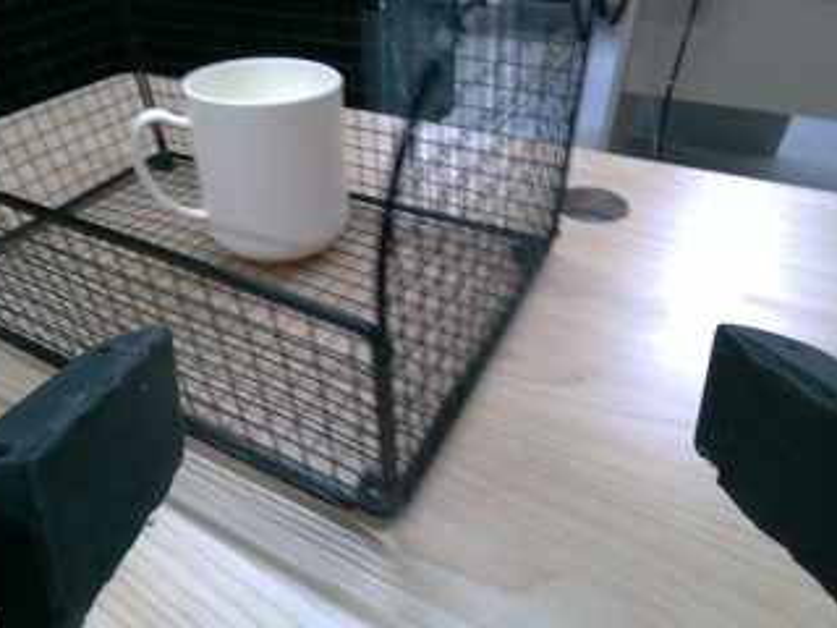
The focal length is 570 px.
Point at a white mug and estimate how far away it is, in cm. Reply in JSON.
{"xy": [262, 121], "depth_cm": 26.9}
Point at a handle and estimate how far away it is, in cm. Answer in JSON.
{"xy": [150, 116], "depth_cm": 28.3}
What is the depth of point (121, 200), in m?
0.413
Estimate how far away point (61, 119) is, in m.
0.559
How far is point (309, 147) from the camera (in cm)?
28.6
